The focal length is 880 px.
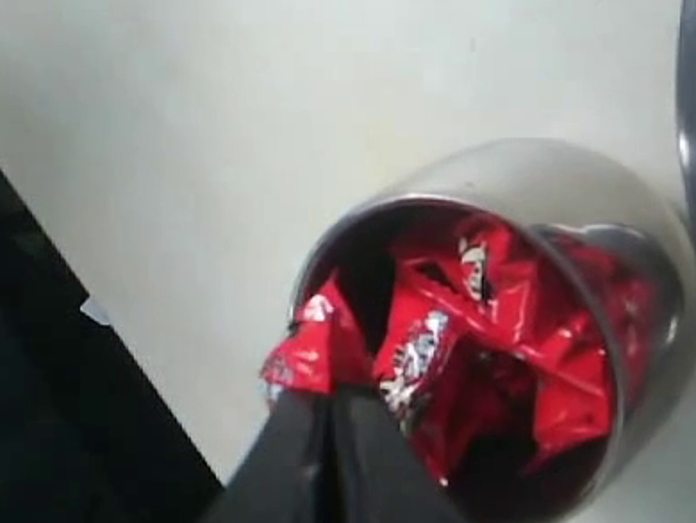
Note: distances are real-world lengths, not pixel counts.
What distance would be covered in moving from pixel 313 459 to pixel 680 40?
0.382ft

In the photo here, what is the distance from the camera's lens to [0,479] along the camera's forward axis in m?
0.478

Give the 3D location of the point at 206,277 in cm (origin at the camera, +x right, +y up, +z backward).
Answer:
(-4.7, -0.5, -29.2)

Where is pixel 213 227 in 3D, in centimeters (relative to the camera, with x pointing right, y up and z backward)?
(-4.4, 1.1, -28.5)

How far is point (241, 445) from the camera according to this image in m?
0.301

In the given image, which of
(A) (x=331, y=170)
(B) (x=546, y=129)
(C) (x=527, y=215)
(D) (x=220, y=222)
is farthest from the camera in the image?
(D) (x=220, y=222)

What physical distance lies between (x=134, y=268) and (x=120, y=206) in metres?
0.022

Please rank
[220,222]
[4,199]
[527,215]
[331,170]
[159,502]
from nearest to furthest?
[527,215] < [331,170] < [220,222] < [4,199] < [159,502]

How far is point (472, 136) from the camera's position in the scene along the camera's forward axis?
0.232 metres

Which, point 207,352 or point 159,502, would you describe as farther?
point 159,502

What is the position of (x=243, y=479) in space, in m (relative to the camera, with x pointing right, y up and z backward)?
(-0.011, -0.022, -0.091)

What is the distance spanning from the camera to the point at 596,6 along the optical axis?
0.682 feet

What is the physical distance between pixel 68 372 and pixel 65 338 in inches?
0.69

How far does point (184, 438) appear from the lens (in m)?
0.317

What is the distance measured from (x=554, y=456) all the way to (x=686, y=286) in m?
0.044

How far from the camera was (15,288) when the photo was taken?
412 millimetres

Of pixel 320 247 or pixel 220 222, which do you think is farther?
pixel 220 222

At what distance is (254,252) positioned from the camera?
0.916ft

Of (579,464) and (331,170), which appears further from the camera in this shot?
(331,170)

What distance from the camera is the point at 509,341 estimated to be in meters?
0.163

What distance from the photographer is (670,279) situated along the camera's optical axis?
176 millimetres

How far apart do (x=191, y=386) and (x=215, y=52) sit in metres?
0.115

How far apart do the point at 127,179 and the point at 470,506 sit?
179mm
